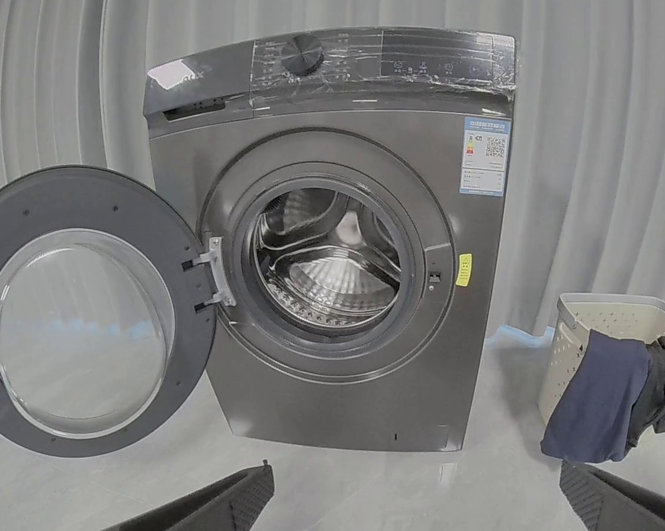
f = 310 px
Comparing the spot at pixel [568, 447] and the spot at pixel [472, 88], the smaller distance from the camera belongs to the spot at pixel [472, 88].
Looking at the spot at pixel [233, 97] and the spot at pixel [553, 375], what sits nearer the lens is the spot at pixel [233, 97].
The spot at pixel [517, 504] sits 0.45 m from the camera.
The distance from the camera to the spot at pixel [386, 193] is 0.46 m.
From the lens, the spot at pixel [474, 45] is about 0.35 m away.
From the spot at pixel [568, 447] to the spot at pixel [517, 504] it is 0.17 m.
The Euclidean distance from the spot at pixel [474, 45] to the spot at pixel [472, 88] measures 0.07 m.
